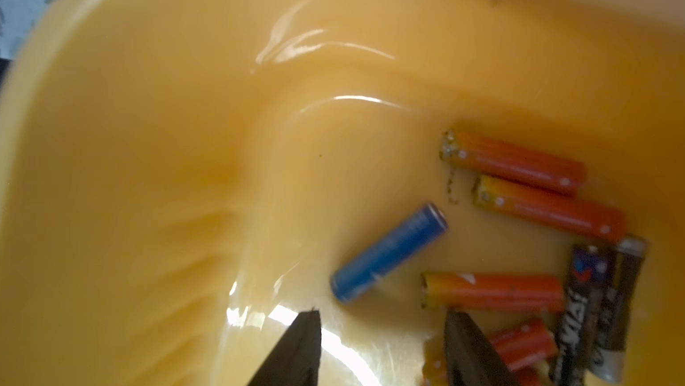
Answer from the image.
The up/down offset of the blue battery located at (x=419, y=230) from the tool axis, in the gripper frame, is 2.3 cm up.
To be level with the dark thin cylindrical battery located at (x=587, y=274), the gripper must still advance 0.6 cm.
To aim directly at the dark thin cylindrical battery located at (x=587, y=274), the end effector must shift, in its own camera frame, up.
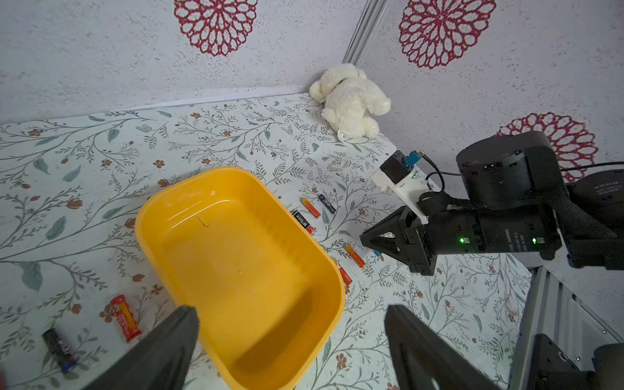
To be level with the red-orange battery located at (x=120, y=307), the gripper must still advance 9.2 cm.
